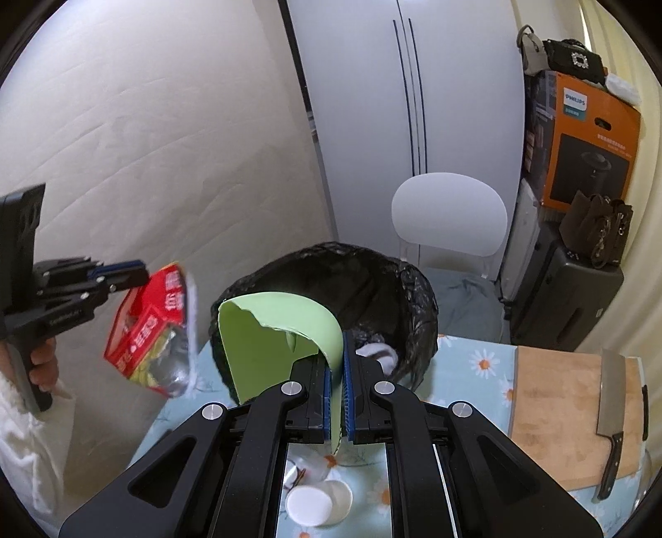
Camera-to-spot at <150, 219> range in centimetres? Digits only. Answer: 38.1
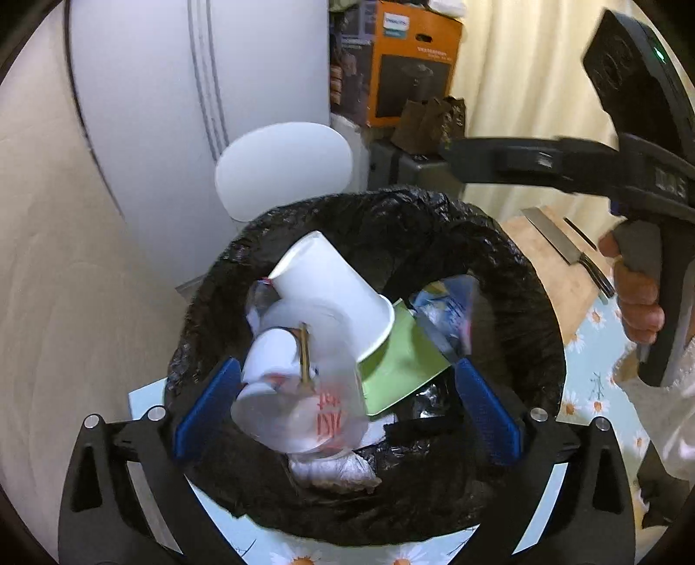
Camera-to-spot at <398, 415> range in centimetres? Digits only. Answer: 22.4
